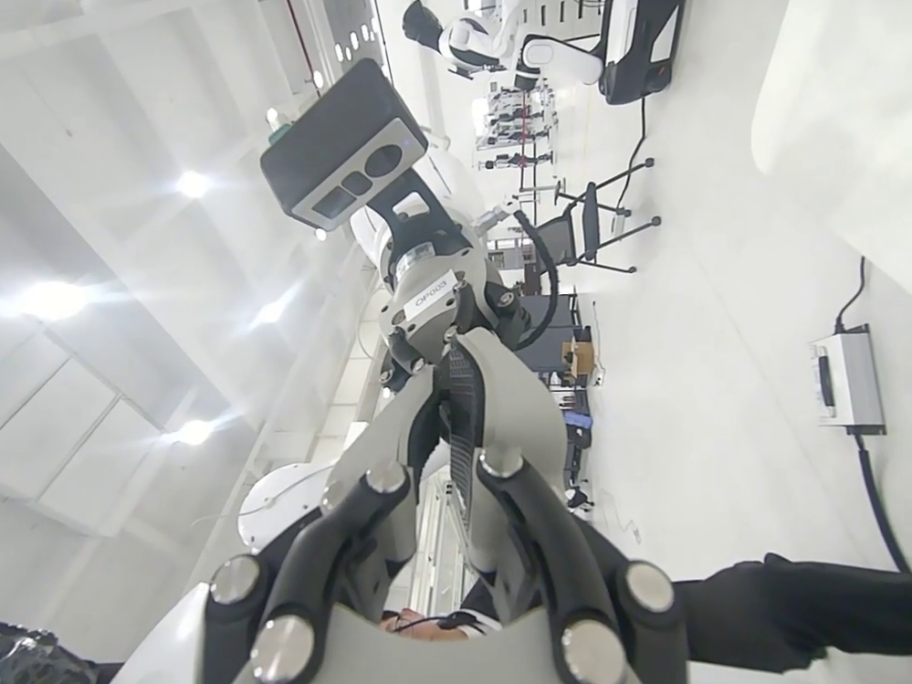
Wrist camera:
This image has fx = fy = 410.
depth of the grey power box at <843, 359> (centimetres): 104.5
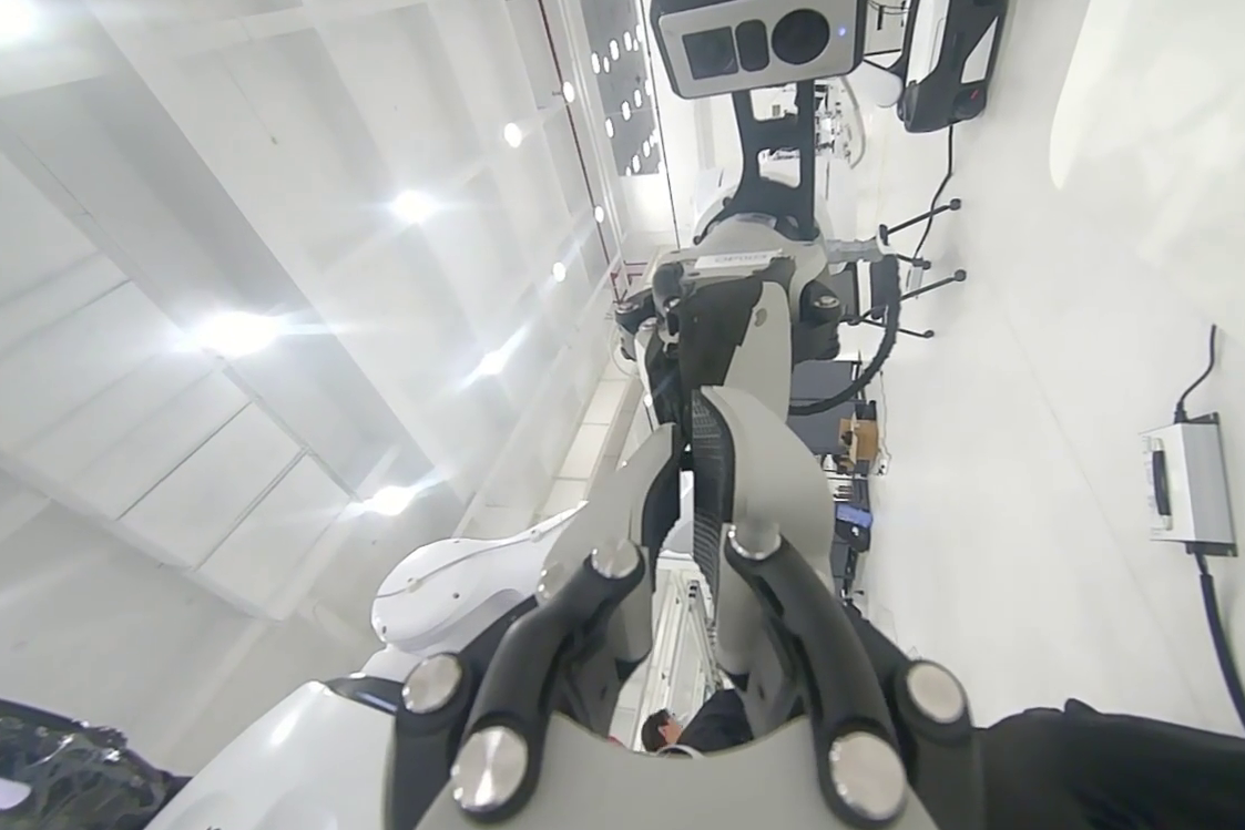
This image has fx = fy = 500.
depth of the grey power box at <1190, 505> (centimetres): 97.5
